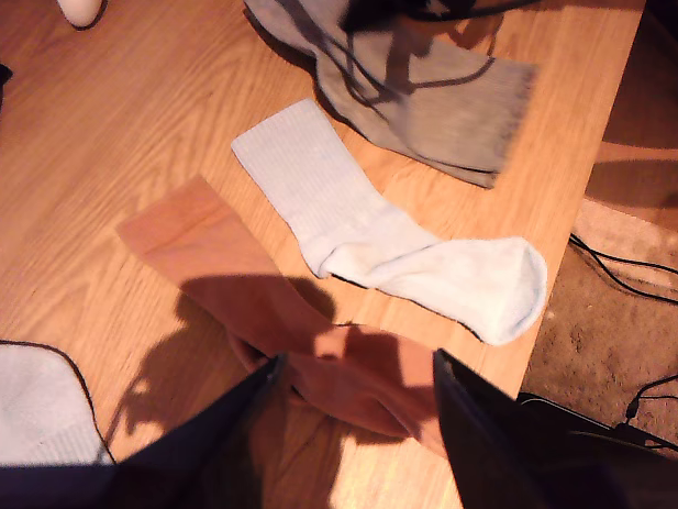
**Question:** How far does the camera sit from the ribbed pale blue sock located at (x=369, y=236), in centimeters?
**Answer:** 33.7cm.

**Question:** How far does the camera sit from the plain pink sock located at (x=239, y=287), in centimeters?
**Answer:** 30.1cm.

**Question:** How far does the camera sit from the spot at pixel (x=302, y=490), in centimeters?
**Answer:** 28.2cm.

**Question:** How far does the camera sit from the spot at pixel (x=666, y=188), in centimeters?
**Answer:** 122.0cm.

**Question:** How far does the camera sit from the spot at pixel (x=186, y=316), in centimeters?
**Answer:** 32.1cm.

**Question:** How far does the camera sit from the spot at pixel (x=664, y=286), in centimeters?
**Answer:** 110.6cm.

